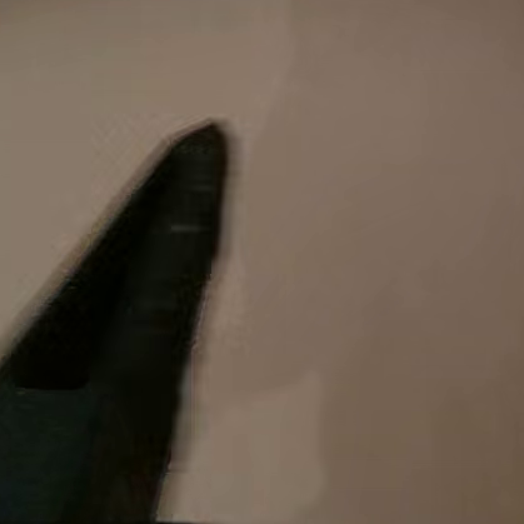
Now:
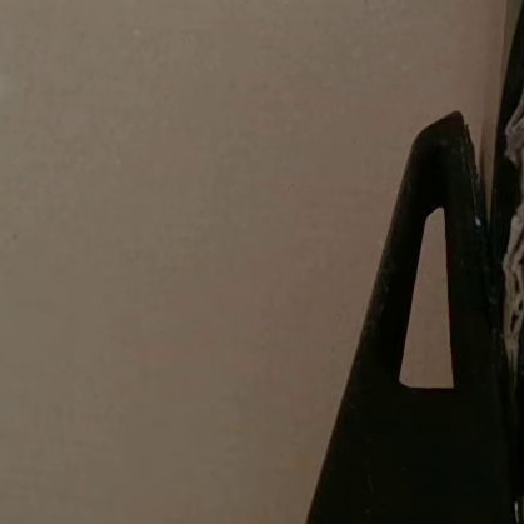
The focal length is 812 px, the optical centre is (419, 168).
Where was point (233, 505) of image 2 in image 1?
out of view
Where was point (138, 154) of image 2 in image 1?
out of view
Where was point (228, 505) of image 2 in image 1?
out of view
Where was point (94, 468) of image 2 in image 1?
out of view
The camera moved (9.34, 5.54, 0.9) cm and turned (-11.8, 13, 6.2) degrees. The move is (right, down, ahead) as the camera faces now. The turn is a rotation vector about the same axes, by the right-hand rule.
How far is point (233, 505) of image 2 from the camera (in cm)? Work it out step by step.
Same point in image 1: out of view, so can't triangulate
Estimated depth: about 24.6 cm
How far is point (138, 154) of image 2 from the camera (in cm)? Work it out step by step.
Same point in image 1: out of view, so can't triangulate
Estimated depth: about 22.9 cm
